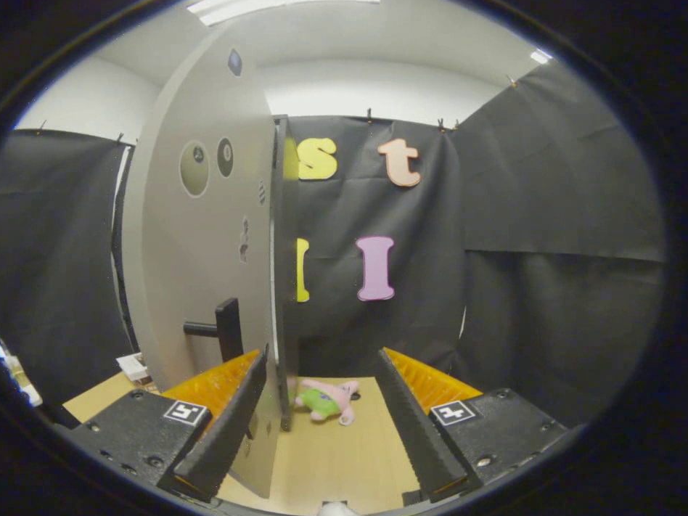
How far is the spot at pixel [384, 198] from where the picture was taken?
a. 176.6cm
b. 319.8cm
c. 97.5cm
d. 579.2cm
c
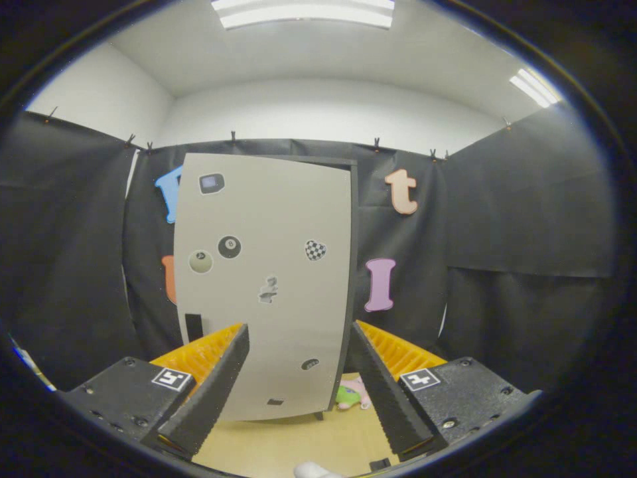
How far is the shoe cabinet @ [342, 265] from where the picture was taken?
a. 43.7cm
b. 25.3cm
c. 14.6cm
a
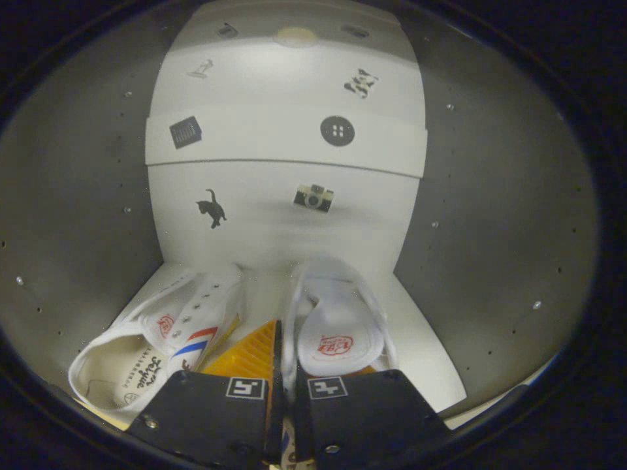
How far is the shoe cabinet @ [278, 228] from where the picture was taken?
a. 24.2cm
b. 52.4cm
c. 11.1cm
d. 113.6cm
a
